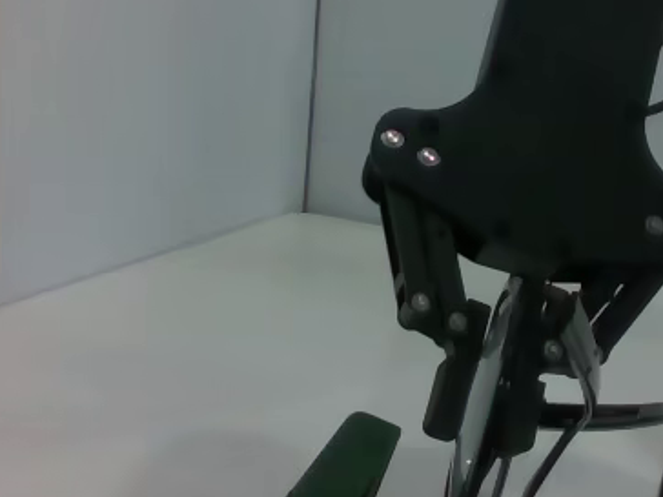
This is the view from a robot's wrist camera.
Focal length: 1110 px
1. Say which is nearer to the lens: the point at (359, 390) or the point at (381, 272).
point at (359, 390)
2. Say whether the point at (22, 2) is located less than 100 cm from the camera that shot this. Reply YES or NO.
YES
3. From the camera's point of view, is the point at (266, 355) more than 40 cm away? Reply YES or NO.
YES
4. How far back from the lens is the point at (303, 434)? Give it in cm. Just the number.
51.7
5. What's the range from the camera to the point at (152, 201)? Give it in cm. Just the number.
77.7
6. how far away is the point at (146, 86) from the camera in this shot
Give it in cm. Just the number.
75.0
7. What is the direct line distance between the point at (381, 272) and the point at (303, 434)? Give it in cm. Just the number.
30.6
